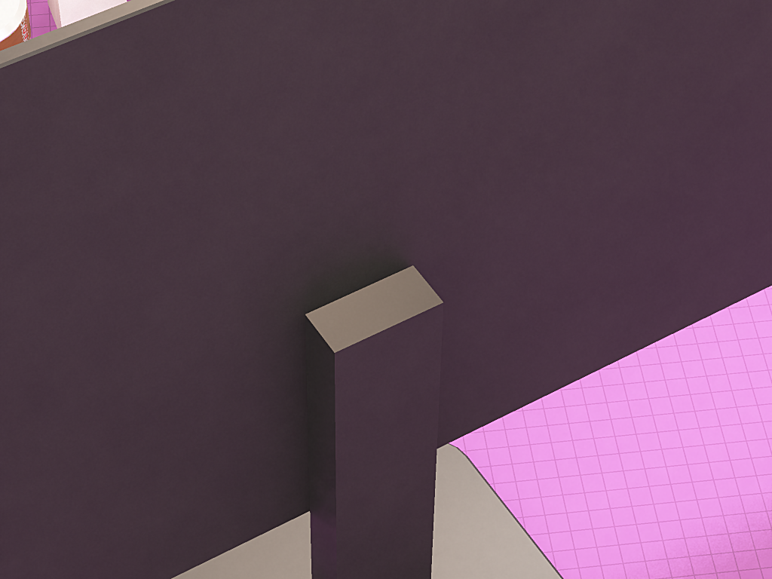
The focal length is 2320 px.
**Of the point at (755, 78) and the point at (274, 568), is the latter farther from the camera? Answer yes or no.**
Yes.

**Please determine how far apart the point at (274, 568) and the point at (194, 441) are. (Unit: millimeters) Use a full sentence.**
The distance of the point at (274, 568) from the point at (194, 441) is about 232 mm.

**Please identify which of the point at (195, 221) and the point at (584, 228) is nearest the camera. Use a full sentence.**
Looking at the point at (195, 221) and the point at (584, 228), what sits nearer the lens is the point at (195, 221).

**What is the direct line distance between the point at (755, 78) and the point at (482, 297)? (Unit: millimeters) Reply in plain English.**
Straight-line distance, the point at (755, 78) to the point at (482, 297): 161 mm.

